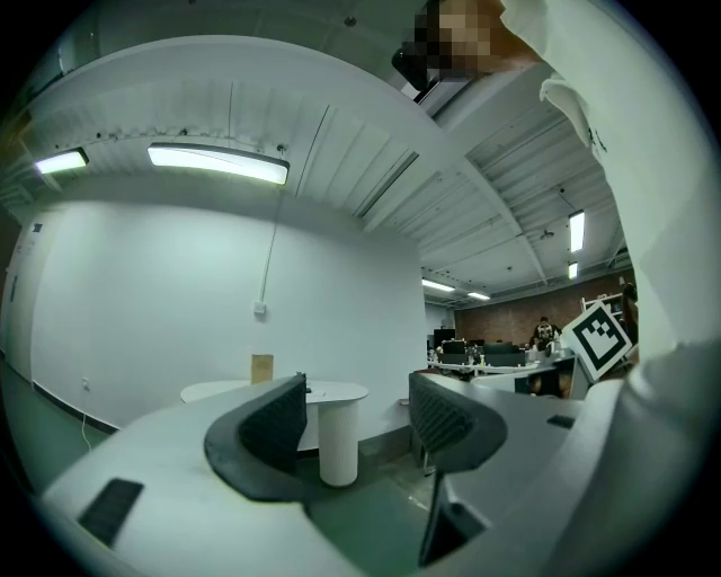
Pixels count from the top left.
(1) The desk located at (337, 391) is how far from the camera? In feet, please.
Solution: 3.6 feet
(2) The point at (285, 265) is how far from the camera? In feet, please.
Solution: 5.0 feet
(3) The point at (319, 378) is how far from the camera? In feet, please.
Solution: 4.7 feet
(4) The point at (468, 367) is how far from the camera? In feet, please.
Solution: 10.5 feet
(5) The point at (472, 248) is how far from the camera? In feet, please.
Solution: 8.8 feet
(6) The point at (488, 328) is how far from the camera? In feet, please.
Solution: 16.9 feet
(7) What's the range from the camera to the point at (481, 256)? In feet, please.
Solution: 9.6 feet
